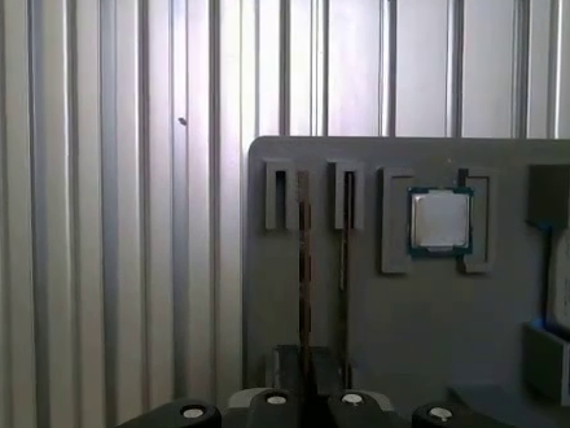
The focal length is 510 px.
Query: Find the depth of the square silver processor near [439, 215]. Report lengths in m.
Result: Maybe 0.277 metres.
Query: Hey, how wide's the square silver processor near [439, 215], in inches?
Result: Somewhere near 1.3 inches.
